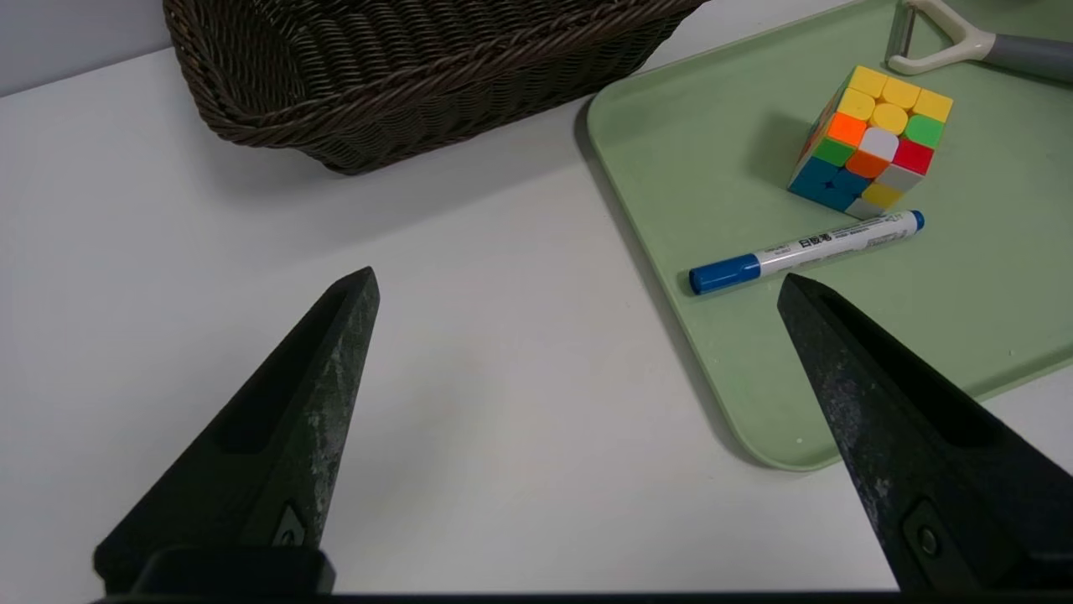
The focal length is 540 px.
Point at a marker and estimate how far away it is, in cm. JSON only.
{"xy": [805, 251], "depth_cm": 31.3}
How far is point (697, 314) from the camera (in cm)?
32.0
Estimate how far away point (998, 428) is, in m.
0.08
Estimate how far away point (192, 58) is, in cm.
27.2
